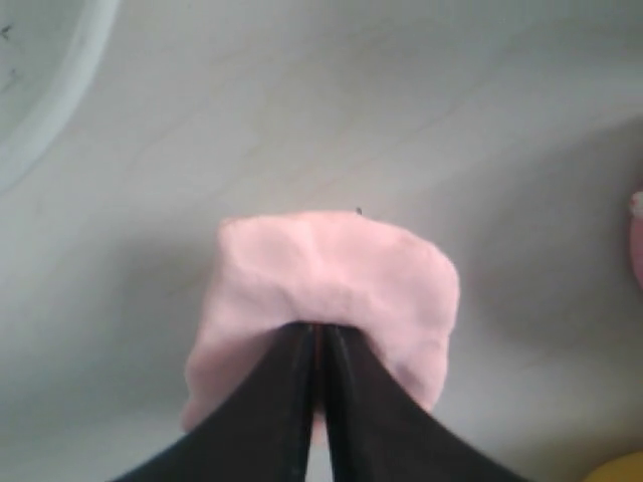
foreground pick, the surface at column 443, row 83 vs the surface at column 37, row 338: the surface at column 443, row 83
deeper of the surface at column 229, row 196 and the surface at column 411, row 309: the surface at column 229, row 196
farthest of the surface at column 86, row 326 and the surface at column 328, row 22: the surface at column 86, row 326
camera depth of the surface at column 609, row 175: 12.4 cm
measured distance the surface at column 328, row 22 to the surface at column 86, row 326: 11.4 cm
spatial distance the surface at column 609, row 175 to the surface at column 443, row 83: 4.7 cm
